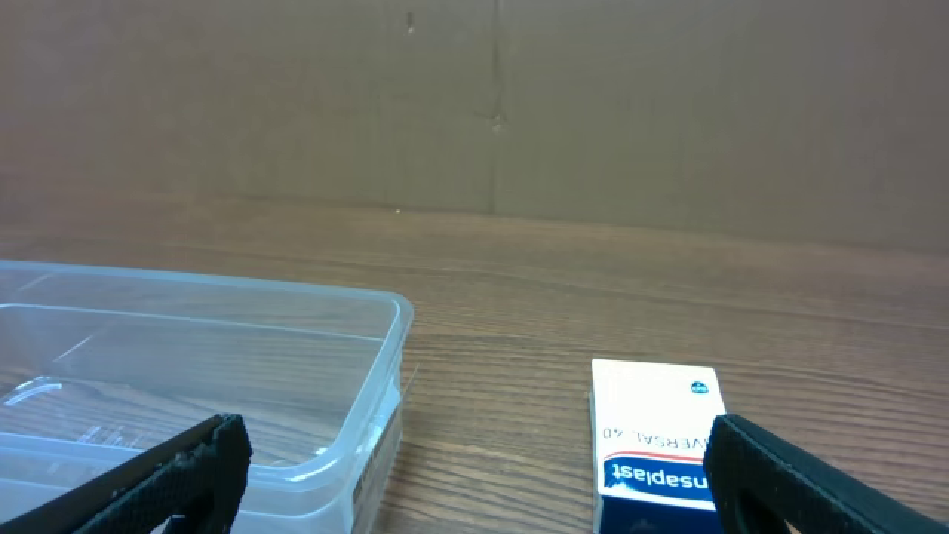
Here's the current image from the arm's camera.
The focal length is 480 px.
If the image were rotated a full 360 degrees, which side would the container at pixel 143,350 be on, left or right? left
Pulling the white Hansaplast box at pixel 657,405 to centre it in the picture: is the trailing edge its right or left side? right
